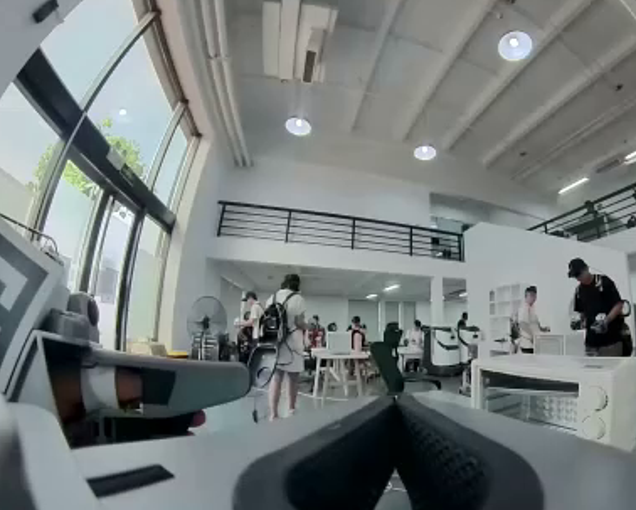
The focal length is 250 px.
> Where in the image do you see an oven, and how far from the camera (in meters)?
(562, 394), 0.34 m
> How far is point (471, 426) from where the picture was taken?
I'd say 0.06 m.
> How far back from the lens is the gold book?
I don't see the gold book anywhere in the frame.
